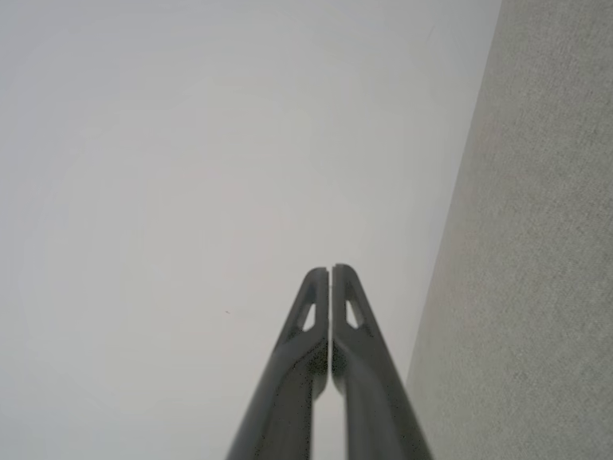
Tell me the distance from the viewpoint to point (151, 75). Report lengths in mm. 526
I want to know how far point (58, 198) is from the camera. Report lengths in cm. 60.7
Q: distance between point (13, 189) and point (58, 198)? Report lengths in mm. 65
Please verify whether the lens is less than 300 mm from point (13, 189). no
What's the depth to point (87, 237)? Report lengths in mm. 639
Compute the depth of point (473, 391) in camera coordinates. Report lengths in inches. 13.8
